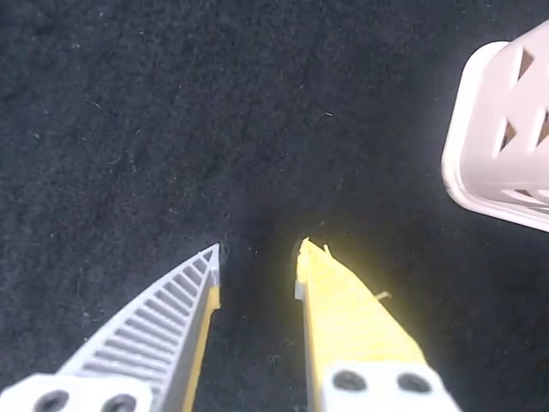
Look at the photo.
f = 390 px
Prompt: depth of the surface at 514,139
Tell me briefly.
Response: About 129 mm from the camera.

Prompt: Work out how far the basket at 497,146 is from the surface at 449,334. Tell me briefly.
Response: 79 mm

Prompt: 64 mm — is the basket at 497,146 closer than that to the camera? Write 1 for yes and 0 for no.
Response: 0

Prompt: How far apart are the surface at 514,139 and the surface at 206,212 in real space, point to point? Tell me briefly.
Response: It's about 109 mm.

Prompt: Quick sanity check: the surface at 433,263 more than 110 mm out from the camera? Write 1 for yes and 0 for no.
Response: 1

Prompt: Could you tell me how far apart the surface at 292,266 and the surface at 418,228 really are? Tell me briefly.
Response: Estimated: 55 mm.

Prompt: How far away from the viewer does the surface at 449,334 sit? Tell me briefly.
Response: 163 mm.

Prompt: Camera distance of the surface at 206,212? Tell me briefly.
Response: The surface at 206,212 sits about 148 mm away.

